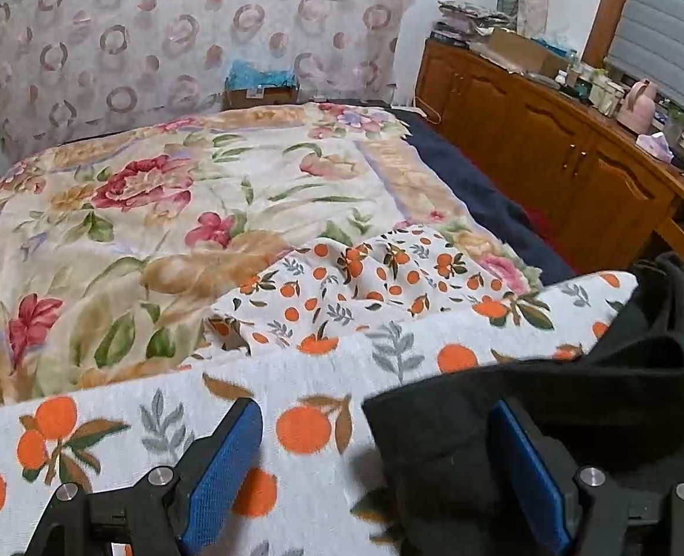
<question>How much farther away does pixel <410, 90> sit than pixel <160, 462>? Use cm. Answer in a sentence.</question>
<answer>It's 162.9 cm farther away.</answer>
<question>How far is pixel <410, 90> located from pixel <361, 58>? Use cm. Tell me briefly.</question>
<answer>Close to 35.3 cm.</answer>
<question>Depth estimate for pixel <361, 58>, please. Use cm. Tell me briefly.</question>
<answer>Roughly 151.7 cm from the viewpoint.</answer>
